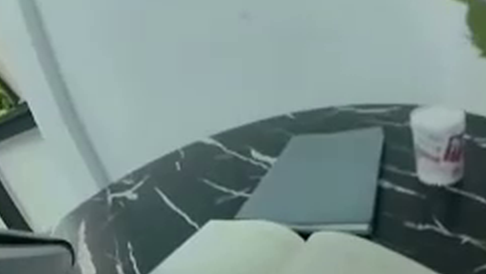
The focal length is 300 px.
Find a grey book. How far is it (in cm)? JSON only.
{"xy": [321, 187], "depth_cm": 35.1}
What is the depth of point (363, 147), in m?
0.415
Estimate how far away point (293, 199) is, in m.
0.341
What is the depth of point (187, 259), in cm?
30.4
